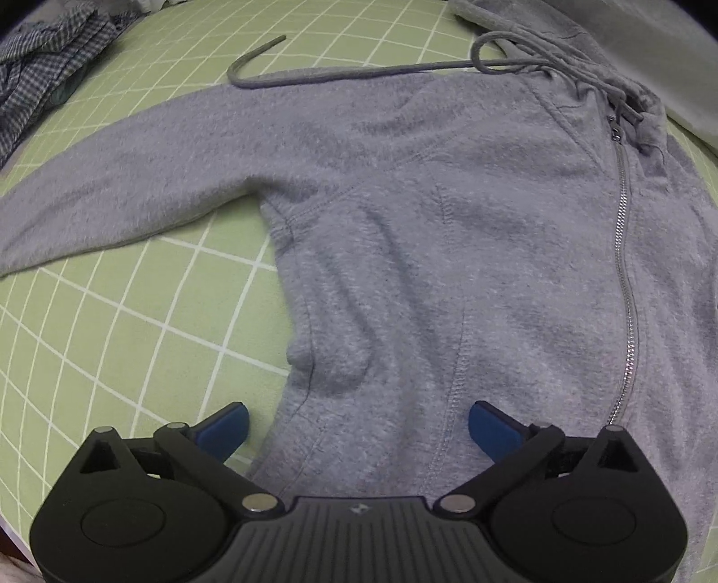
- From this vantage point, how far off is the grey hoodie located at [448, 234], in cm? Number only.
= 15.6
- From this vantage point, how far off is the green gridded mat located at [133, 332], in cm? Number only.
= 15.5
- From this vantage point, how far off is point [272, 155], in cm? Number only.
= 17.4
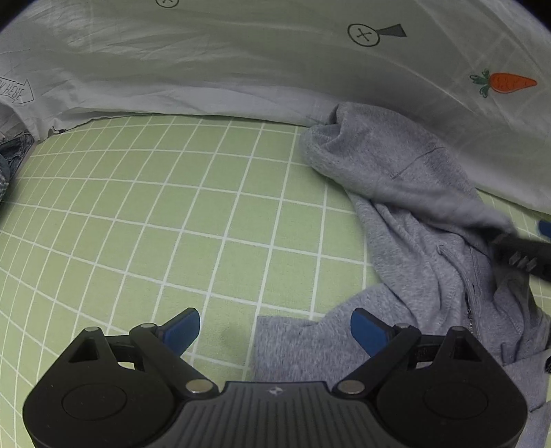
- From this vantage point, how far off is the green checked bed sheet located at [154, 213], in cm? Number only.
= 20.9
- From this vantage point, how far off is the white quilt located at [240, 62], in cm? Number only.
= 21.2
- From this vantage point, how far off is point [123, 173], in cm? Number only.
= 23.0
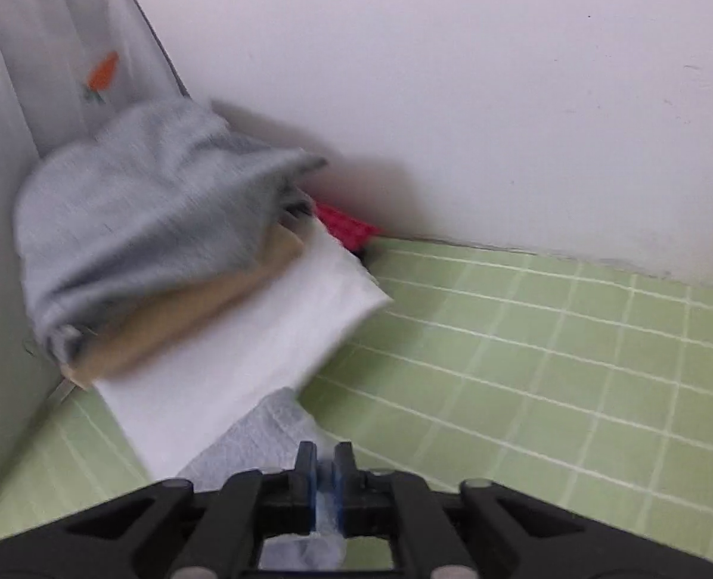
- From this vantage point, how far off is point [368, 517], in cm? Number only.
= 8.5
- From this vantage point, how far off is the mat located at [557, 380], in cm? Number only.
= 25.3
- From this vantage point, how far off is the white wall located at [438, 77], in cm? Number only.
= 28.5
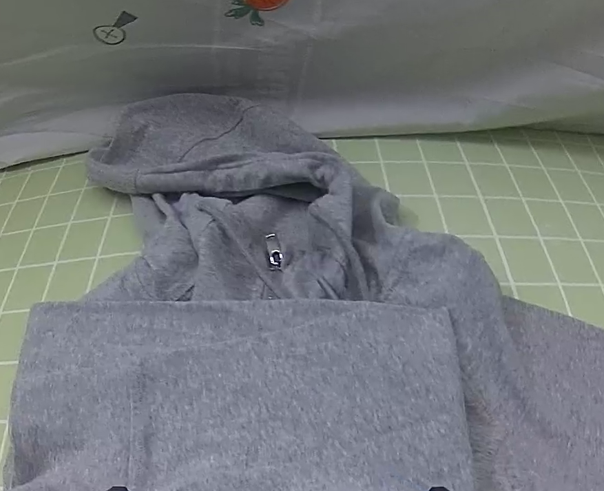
- From this vantage point, how far off is the hoodie located at [252, 397], in cm? Number only.
= 27.0
- From this vantage point, how far off is point [516, 299], in cm? Number only.
= 32.2
- From this vantage point, how far off is point [459, 69], in cm? Number only.
= 40.7
